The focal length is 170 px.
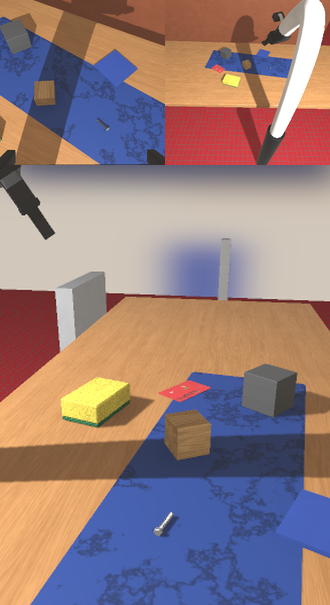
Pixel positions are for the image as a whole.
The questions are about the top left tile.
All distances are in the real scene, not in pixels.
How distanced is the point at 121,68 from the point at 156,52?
133 mm

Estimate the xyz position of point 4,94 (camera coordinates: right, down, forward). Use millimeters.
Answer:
(-203, 32, 441)

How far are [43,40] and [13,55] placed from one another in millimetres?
103

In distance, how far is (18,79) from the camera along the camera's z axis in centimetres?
46.3

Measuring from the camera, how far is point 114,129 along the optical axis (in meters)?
0.423

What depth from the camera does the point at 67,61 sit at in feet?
1.647

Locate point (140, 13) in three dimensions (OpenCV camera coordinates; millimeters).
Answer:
(236, -283, 720)

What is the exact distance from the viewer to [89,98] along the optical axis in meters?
0.454

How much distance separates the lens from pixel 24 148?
38.6cm

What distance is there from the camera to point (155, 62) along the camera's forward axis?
52.5cm

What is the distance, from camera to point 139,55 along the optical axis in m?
0.532

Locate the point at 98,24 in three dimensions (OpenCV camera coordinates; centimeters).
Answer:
(5.2, -19.5, 58.0)

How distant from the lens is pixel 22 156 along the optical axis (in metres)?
0.378

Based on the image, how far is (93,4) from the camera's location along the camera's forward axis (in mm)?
773
